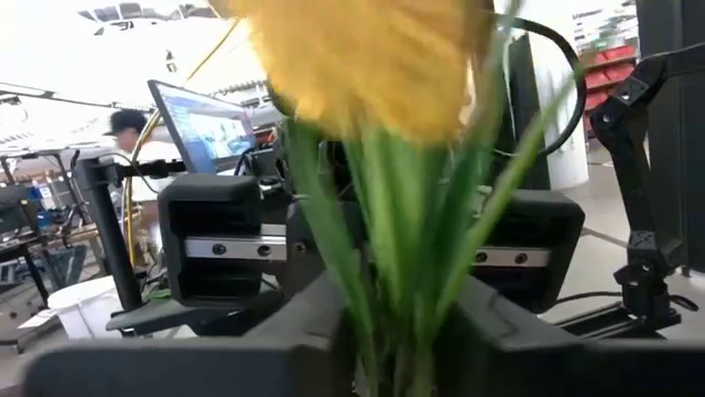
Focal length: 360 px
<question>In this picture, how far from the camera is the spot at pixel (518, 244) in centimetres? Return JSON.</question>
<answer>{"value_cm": 16.4}</answer>
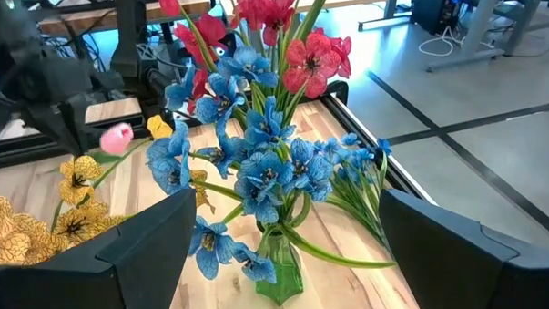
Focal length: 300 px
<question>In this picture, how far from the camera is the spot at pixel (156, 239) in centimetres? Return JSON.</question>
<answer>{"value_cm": 7.3}</answer>
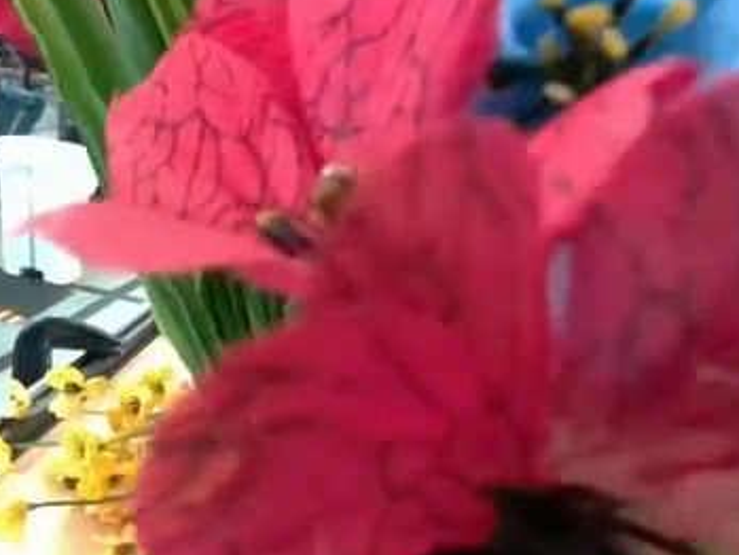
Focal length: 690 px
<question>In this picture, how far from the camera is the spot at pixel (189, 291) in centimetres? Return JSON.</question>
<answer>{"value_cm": 11.5}</answer>
